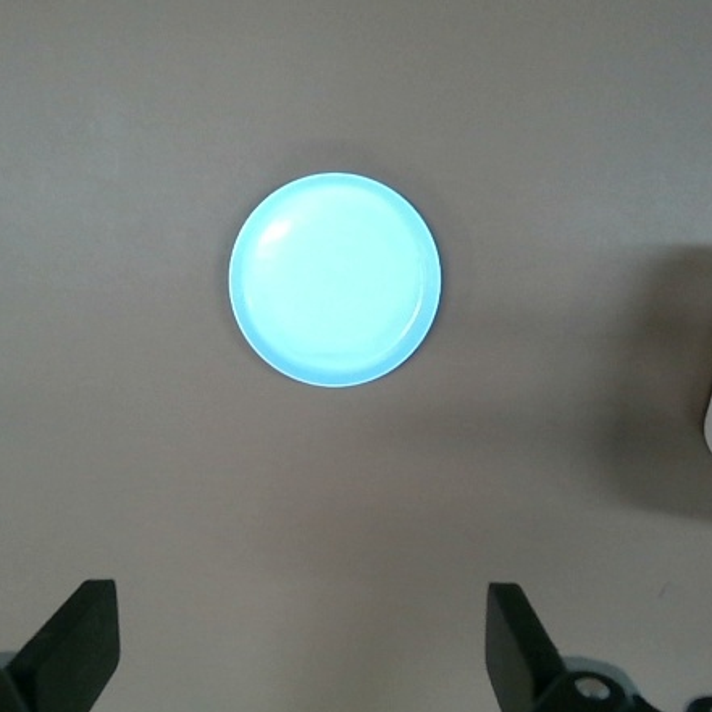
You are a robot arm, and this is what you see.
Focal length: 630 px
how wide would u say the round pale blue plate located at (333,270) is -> 18.5 centimetres
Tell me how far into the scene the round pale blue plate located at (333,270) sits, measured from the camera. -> 56.0 centimetres
